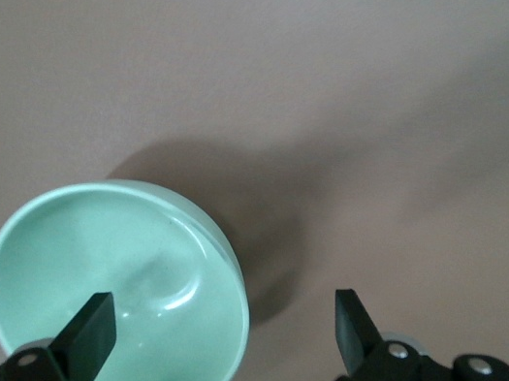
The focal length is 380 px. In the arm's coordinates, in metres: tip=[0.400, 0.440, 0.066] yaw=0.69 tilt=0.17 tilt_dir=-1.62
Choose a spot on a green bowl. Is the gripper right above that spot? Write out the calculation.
Green bowl: at (127, 238)
Going straight down, the gripper lands at: (234, 267)
Error right in the picture ≈ -0.064 m
Error up in the picture ≈ 0.004 m
Picture right, in the arm's axes = (cos(yaw), sin(yaw)) = (cos(0.69), sin(0.69)) = (0.771, 0.637)
Picture up, in the arm's axes = (-sin(yaw), cos(yaw)) = (-0.637, 0.771)
Move = error right · picture right + error up · picture up = -0.064 · (0.771, 0.637) + 0.004 · (-0.637, 0.771) = (-0.052, -0.038) m
New position = tip + move = (0.400, 0.440) + (-0.052, -0.038) = (0.348, 0.402) m
Distance to move = √((-0.052)² + (-0.038)²) = 0.064 m
Lined up (within 0.02 m)? 0.064 ≥ 0.02, so no
